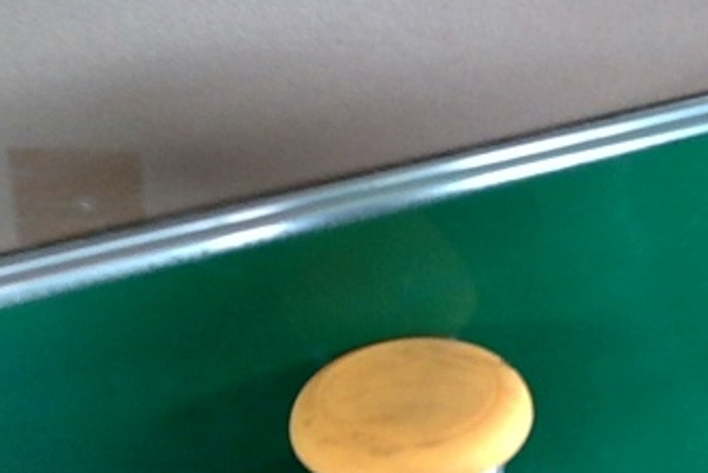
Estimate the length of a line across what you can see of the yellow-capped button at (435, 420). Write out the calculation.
True size ~ 4.0 cm
Edges: (291, 420), (531, 420)
Apparent size = 531 - 291 = 240 px
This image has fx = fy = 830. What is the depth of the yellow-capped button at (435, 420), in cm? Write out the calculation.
Distance from the camera = focal length * true size / apparent size = 830 * 4.0 / 240 = 13.8 cm
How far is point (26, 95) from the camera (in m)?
0.184
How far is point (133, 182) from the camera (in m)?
0.195
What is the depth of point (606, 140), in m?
0.145
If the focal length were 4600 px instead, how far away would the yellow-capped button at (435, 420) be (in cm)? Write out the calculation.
Distance from the camera = focal length * true size / apparent size = 4600 * 4.0 / 240 = 76.7 cm
